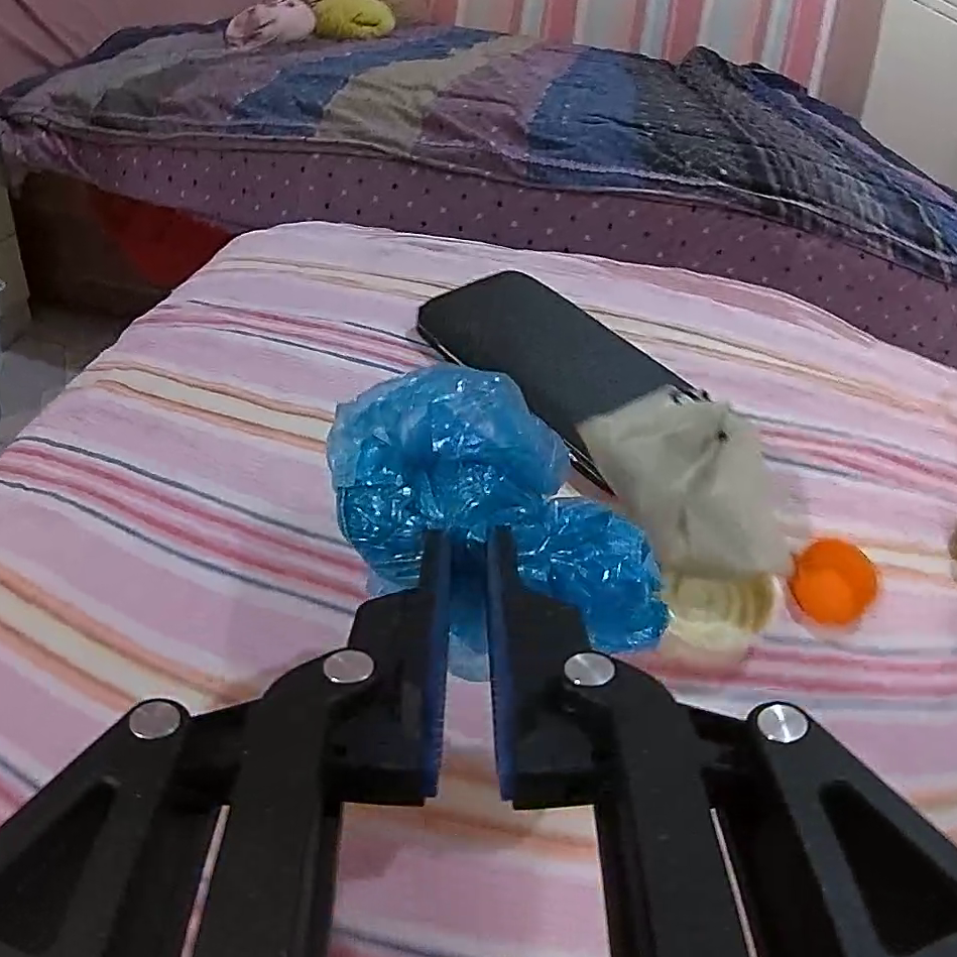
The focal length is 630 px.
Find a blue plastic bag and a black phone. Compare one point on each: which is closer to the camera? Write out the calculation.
Blue plastic bag: at (442, 448), depth ≈ 13.9 cm
Black phone: at (570, 366), depth ≈ 30.5 cm
Compare the depths: 13.9 < 30.5
Closer: blue plastic bag
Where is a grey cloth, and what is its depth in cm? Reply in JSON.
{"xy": [682, 461], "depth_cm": 22.1}
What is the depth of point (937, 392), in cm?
33.3
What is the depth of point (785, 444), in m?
0.291
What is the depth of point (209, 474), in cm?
24.1
